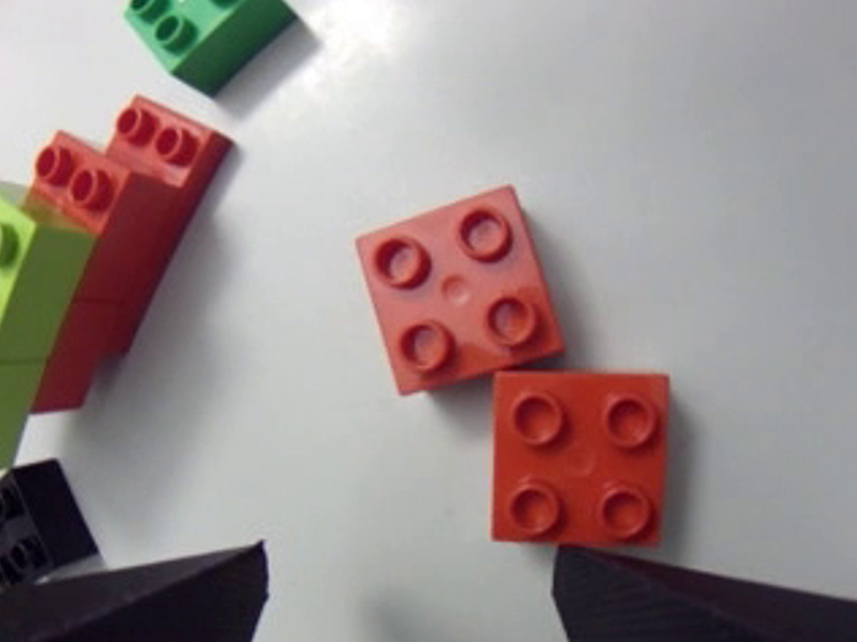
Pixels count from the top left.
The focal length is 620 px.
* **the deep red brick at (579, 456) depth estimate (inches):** 4.1
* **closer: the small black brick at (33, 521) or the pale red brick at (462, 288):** pale red brick
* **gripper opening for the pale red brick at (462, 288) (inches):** 1.2
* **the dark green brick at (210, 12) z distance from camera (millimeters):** 118
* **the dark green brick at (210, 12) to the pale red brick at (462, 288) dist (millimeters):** 90
